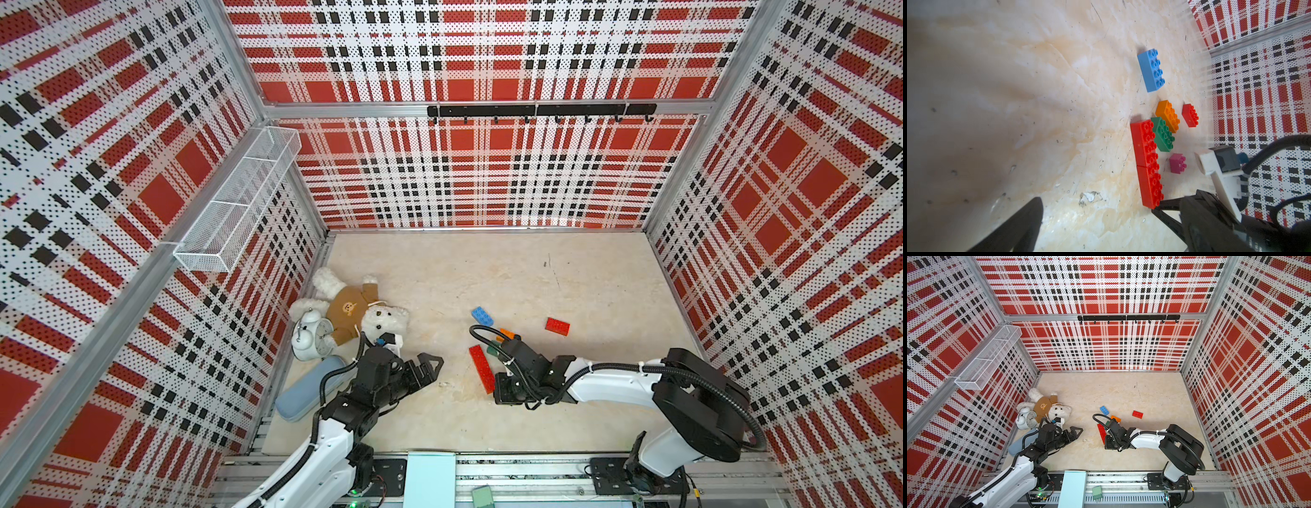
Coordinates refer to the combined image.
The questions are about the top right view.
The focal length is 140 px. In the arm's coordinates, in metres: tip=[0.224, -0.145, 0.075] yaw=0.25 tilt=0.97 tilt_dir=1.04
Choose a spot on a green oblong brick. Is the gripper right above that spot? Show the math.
Green oblong brick: pixel (1163, 135)
Spot straight below the gripper: (1064, 187)
Error right in the picture ≈ 0.171 m
Error up in the picture ≈ 0.058 m
Picture right, in the arm's axes = (cos(yaw), sin(yaw)) = (cos(0.25), sin(0.25)) = (0.969, 0.247)
Picture up, in the arm's axes = (-sin(yaw), cos(yaw)) = (-0.247, 0.969)
Move = error right × picture right + error up × picture up = 0.171 × (0.969, 0.247) + 0.058 × (-0.247, 0.969) = (0.151, 0.098) m
Goal = tip + move = (0.224, -0.145) + (0.151, 0.098) = (0.375, -0.047) m
Length of the move = √(0.151² + 0.098²) = 0.180 m
Lined up (within 0.02 m)? 0.180 ≥ 0.02, so no
